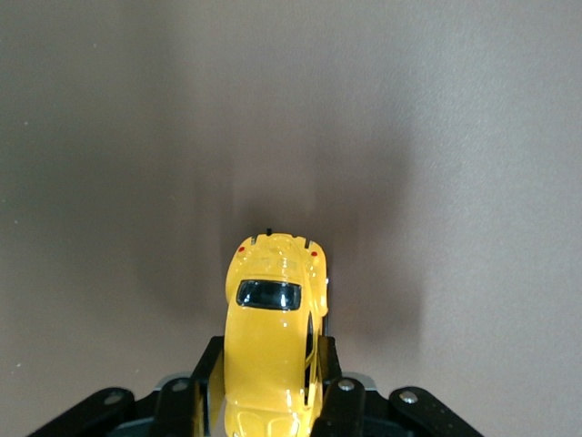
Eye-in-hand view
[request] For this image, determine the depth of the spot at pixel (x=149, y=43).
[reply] Around 16.2 centimeters.
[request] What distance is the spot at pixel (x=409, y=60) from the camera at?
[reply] Around 14.2 centimeters.
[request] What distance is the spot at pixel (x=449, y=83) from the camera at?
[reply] Around 14.0 centimeters.
